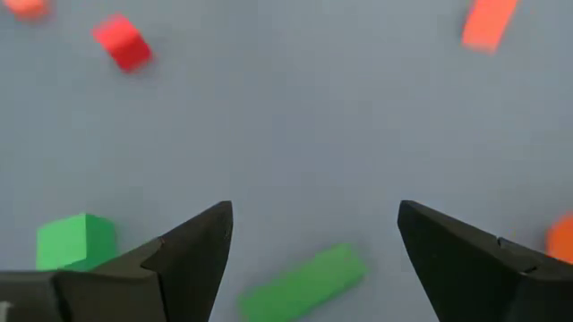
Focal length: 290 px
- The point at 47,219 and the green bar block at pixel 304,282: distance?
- The 3D distance between the point at 47,219 and the green bar block at pixel 304,282 comes to 19.2 centimeters.
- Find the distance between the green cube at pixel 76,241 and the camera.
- The depth at the green cube at pixel 76,241 is 17.1 centimeters.
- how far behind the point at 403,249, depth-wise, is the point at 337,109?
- The point at 337,109 sits deeper in the scene than the point at 403,249, by 4.1 centimeters.
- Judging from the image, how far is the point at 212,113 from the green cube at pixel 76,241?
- The straight-line distance between the point at 212,113 and the green cube at pixel 76,241 is 12.4 centimeters.
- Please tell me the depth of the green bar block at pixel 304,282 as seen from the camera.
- The green bar block at pixel 304,282 has a depth from the camera of 16.8 centimeters.
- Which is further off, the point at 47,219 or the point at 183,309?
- Given the point at 47,219 and the point at 183,309, the farther one from the lens is the point at 47,219.
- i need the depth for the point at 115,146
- The range from the camera to the point at 115,146 is 22.7 centimeters.
